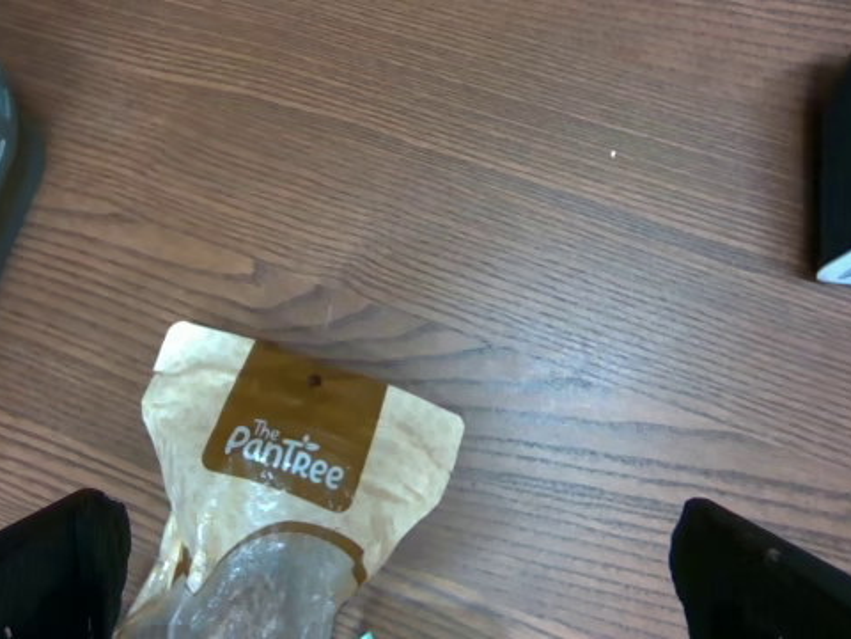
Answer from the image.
The brown Pantree pouch sits 0.163 m from the gripper's fingertips.
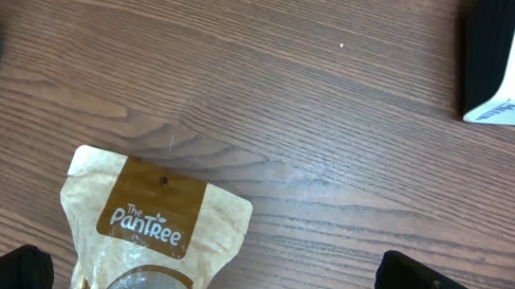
The brown Pantree pouch sits 0.163 m from the gripper's fingertips.
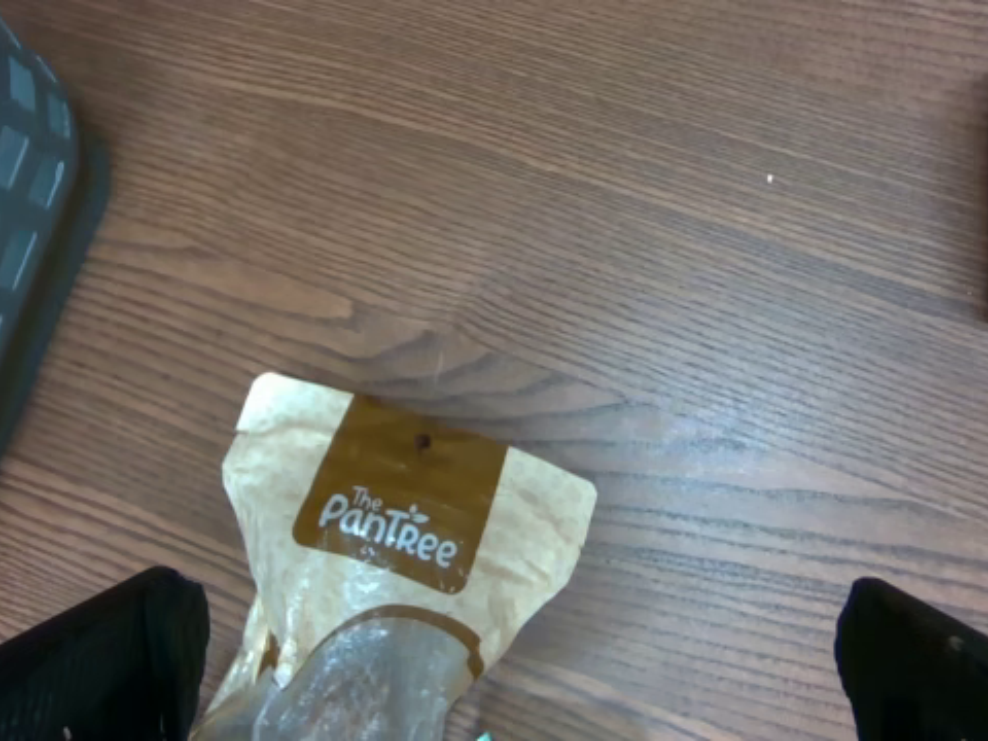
The brown Pantree pouch sits 0.163 m from the gripper's fingertips.
